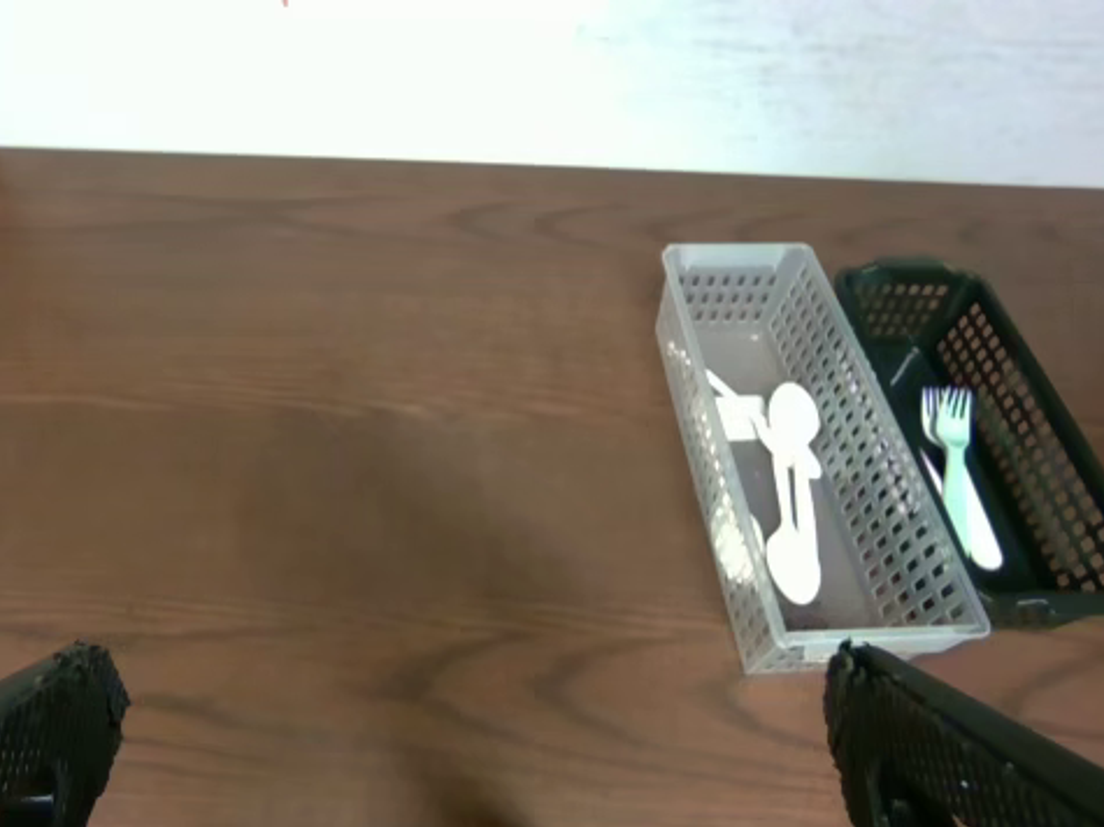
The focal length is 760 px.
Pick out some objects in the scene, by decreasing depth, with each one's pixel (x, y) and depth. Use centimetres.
white plastic basket: [758, 314]; 67.4 cm
light blue plastic fork: [954, 405]; 60.5 cm
white plastic knife: [986, 554]; 54.8 cm

